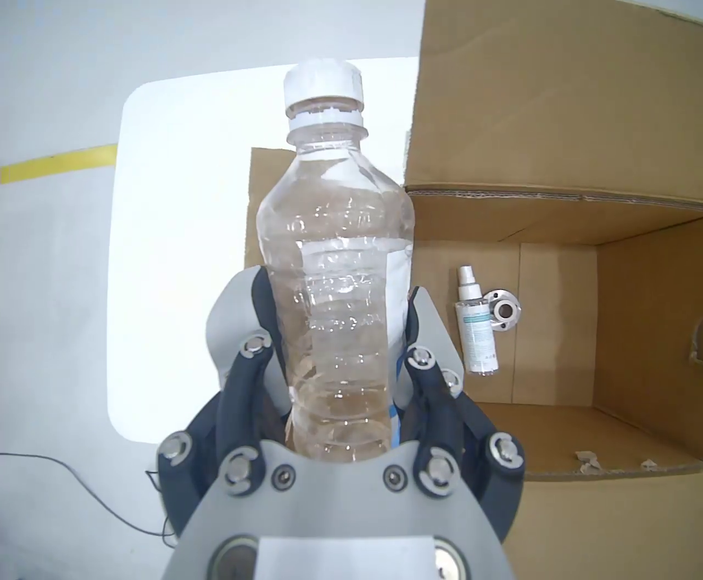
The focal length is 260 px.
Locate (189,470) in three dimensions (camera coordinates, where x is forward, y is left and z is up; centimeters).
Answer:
(6.3, 3.8, -4.5)

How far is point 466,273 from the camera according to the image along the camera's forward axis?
1.107 feet

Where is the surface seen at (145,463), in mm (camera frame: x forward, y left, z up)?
(1006, 797, -694)

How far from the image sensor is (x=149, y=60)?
1088 mm

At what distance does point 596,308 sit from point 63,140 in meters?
1.963

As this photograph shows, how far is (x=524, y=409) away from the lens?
0.333 meters

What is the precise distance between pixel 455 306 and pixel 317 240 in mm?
298

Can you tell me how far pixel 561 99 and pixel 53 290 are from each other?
1690 millimetres

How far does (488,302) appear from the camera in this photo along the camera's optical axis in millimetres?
346

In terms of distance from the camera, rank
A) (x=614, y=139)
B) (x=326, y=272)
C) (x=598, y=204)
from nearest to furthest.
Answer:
(x=326, y=272) < (x=614, y=139) < (x=598, y=204)

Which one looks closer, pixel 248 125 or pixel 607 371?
pixel 607 371

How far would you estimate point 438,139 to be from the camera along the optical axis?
185 millimetres

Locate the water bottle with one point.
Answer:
[330,221]

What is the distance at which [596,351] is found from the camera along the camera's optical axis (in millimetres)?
341

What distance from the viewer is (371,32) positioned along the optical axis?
40.24 inches

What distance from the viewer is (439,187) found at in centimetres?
21.7

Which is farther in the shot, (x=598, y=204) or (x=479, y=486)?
(x=598, y=204)

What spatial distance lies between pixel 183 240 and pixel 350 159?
1.290 feet
